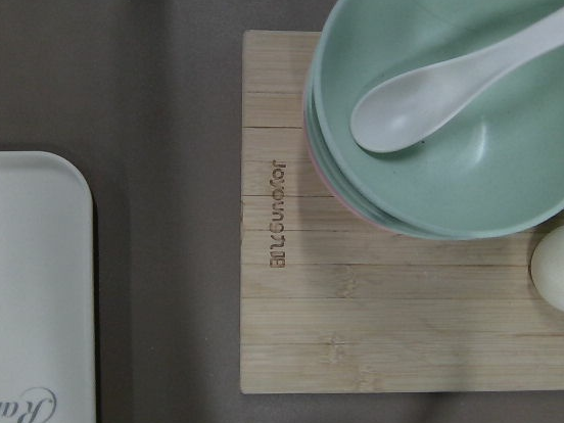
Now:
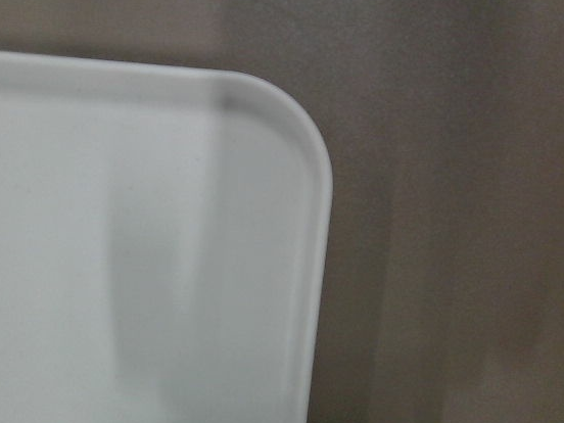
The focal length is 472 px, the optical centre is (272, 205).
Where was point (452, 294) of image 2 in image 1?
[161, 243]
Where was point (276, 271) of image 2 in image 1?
[75, 243]
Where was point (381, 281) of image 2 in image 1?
[127, 241]
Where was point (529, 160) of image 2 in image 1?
[188, 176]
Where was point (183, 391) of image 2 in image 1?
[36, 311]
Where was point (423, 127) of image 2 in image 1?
[137, 166]
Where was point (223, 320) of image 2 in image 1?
[52, 271]
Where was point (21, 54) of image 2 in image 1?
out of view
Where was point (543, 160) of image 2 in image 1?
[193, 176]
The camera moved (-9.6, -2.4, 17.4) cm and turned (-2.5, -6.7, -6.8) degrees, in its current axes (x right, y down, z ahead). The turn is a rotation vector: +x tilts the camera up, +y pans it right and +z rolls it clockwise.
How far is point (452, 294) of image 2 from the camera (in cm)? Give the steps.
Match in image 1: (161, 243)
Lens distortion: small
Corrected for the turn = (161, 243) rotated by (2.5, 6.7, 6.8) degrees = (216, 212)
Shift in x = 216 − 452 = -236 px
Pixels from centre = 216 − 272 = -56 px
Depth = (focal length × move right − pixels from centre × move ahead) ÷ shift = (472 × (-9.6) − (-56) × 17.4) ÷ (-236) = (-4531.2 − (-974.4)) ÷ (-236) = -3556.8 ÷ (-236) = 15.1 cm
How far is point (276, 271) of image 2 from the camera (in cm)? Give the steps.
Match in image 1: (75, 243)
Lens distortion: small
Corrected for the turn = (75, 243) rotated by (2.5, 6.7, 6.8) degrees = (135, 202)
Shift in x = 135 − 276 = -141 px
Pixels from centre = 135 − 272 = -137 px
Depth = (focal length × move right − pixels from centre × move ahead) ÷ shift = (472 × (-9.6) − (-137) × 17.4) ÷ (-141) = (-4531.2 − (-2383.8)) ÷ (-141) = -2147.4 ÷ (-141) = 15.2 cm
